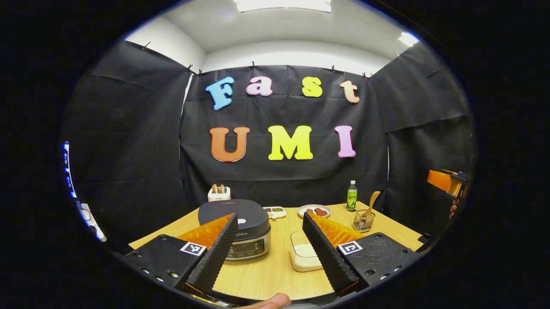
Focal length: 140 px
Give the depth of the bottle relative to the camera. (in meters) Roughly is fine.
Estimated at 0.72 m.

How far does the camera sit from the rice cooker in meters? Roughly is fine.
0.33 m from the camera.

